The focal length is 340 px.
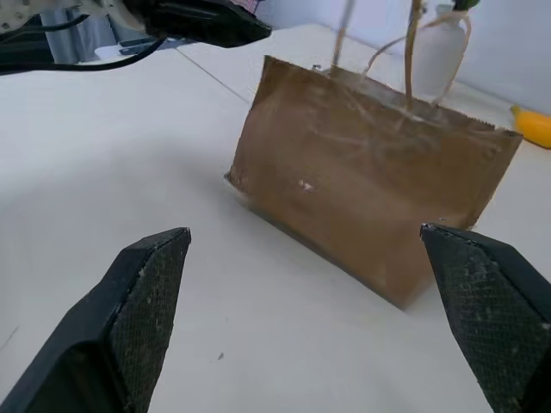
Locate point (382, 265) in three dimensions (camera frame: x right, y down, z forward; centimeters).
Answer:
(8.6, 4.5, 26.2)

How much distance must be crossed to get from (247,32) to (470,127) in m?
0.152

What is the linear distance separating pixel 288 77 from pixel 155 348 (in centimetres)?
25.3

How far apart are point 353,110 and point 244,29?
0.099m

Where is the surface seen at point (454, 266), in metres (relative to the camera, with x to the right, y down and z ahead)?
(0.046, 0.015, 0.085)

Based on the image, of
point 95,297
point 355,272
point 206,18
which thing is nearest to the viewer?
point 95,297

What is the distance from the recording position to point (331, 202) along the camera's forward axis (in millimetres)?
276

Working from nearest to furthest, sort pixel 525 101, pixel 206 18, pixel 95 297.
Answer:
1. pixel 95 297
2. pixel 206 18
3. pixel 525 101

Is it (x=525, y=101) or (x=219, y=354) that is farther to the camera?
(x=525, y=101)

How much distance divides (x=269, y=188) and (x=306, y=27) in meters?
0.655

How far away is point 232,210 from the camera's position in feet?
1.145

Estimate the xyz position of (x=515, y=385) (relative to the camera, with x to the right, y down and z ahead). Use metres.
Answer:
(0.046, 0.034, 0.064)

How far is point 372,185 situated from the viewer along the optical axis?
255 millimetres

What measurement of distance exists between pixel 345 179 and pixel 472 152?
8.8 cm

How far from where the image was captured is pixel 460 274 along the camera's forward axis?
0.083 meters

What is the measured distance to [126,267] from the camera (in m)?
0.072

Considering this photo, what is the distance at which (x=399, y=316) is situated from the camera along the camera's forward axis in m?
0.263

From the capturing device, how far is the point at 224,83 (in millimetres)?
568

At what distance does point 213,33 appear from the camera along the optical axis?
0.699ft

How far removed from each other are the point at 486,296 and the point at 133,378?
0.074 meters

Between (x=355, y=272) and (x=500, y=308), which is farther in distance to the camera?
(x=355, y=272)

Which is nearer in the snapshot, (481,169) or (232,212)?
(481,169)

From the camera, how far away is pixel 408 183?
0.787 feet
